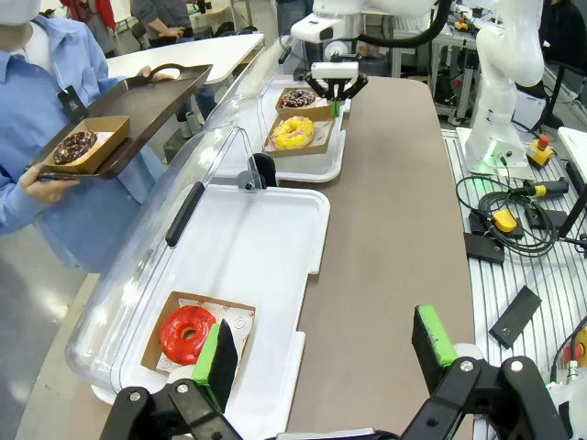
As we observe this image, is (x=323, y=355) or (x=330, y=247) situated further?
(x=330, y=247)

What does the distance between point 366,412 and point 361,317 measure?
5.63 inches

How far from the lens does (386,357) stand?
16.84 inches

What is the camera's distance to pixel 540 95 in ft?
5.505

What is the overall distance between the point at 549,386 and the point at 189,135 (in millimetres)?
1862

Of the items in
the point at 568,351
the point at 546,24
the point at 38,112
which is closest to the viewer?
the point at 568,351

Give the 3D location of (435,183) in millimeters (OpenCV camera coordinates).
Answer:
(296, -85, 645)

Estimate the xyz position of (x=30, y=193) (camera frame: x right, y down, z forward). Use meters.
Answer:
(-0.444, -0.053, 0.437)

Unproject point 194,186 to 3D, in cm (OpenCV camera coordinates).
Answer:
(-12.0, -4.7, 39.4)

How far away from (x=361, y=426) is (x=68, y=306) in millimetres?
1756

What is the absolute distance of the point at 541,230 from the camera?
0.702 m

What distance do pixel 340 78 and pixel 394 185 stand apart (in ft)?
0.817

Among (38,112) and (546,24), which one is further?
(546,24)

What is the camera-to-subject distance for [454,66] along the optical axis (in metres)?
2.250

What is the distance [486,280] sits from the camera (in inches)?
25.30

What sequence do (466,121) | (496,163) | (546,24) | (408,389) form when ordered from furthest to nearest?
(466,121)
(546,24)
(496,163)
(408,389)

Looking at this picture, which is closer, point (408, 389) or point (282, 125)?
point (408, 389)

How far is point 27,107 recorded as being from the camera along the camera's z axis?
489mm

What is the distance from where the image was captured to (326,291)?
19.94 inches

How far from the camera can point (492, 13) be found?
1902 mm

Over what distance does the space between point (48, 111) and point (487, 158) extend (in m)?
1.129

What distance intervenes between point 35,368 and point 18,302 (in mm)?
534

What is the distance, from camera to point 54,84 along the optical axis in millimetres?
533
